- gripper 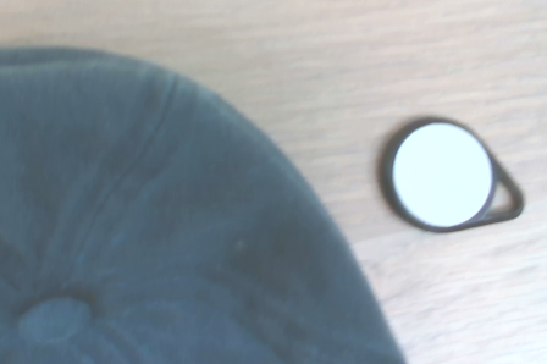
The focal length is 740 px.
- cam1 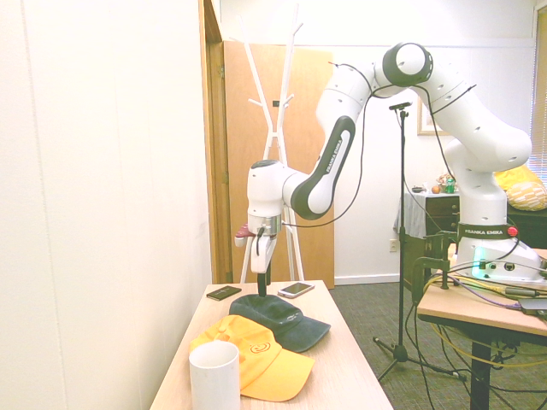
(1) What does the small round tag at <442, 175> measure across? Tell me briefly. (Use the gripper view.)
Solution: Maybe 1.3 inches.
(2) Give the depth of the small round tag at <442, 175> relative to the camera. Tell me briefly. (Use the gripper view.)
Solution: Roughly 8.5 inches from the viewpoint.
